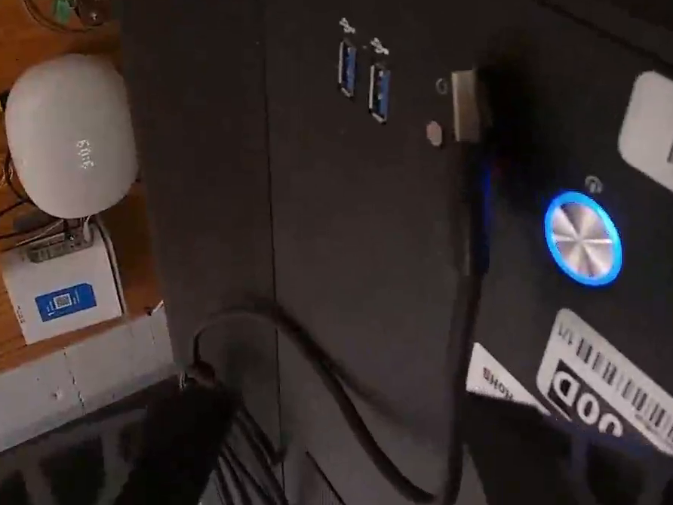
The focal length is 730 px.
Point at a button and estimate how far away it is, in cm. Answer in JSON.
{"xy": [582, 238], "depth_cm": 12.8}
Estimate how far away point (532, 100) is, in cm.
12.8
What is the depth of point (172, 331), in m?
0.468
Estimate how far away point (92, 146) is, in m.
1.175
